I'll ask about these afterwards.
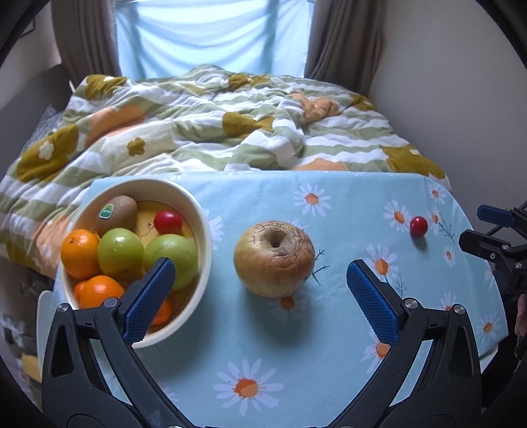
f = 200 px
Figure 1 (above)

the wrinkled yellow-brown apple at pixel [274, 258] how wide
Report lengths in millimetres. 68
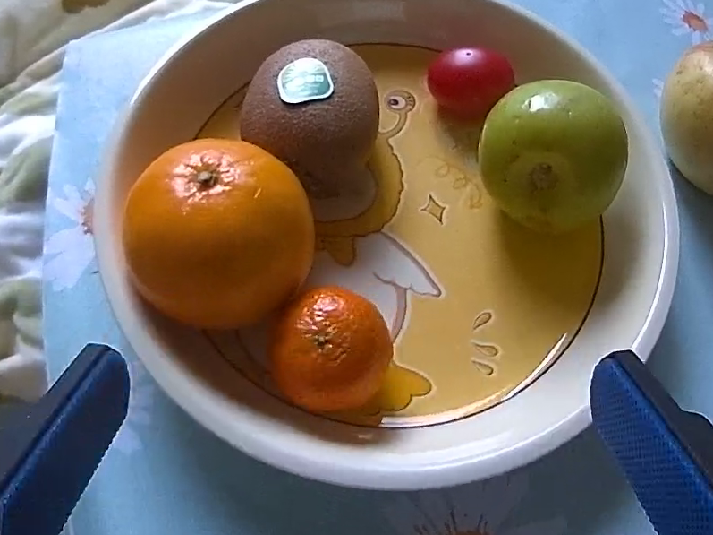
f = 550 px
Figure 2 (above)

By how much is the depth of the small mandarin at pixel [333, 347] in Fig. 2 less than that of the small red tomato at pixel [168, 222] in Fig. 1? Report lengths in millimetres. 56
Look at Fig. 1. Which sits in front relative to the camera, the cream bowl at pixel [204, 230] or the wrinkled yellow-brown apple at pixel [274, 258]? wrinkled yellow-brown apple
